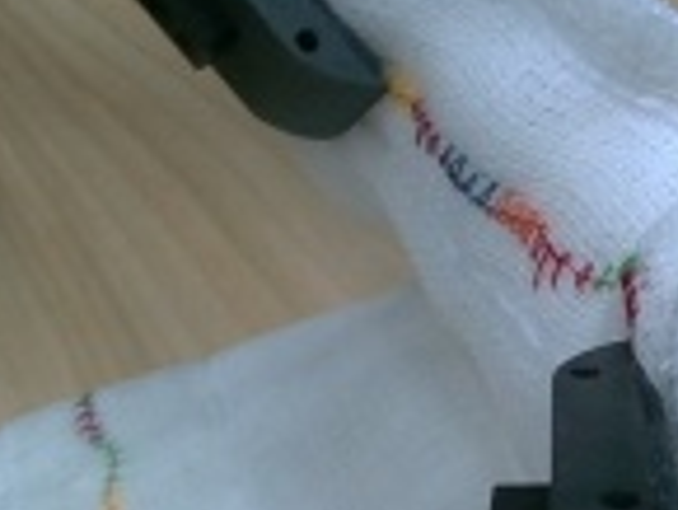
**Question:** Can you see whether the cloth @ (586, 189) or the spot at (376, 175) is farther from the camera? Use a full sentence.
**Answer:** Of the cloth @ (586, 189) and the spot at (376, 175), the one farther from the camera is the spot at (376, 175).

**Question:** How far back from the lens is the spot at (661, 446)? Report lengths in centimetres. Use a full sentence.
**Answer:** The camera sees the spot at (661, 446) at a depth of 8.5 centimetres.

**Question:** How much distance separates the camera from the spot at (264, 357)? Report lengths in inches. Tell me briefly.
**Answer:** The spot at (264, 357) is at a depth of 8.8 inches.

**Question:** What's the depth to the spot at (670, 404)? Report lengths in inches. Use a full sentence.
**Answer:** From the viewpoint of this photo, the spot at (670, 404) is 3.4 inches away.

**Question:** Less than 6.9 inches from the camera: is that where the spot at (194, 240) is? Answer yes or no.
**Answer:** No

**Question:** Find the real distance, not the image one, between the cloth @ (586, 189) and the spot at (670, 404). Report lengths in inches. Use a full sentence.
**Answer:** From the cloth @ (586, 189) to the spot at (670, 404) it is 1.0 inches.

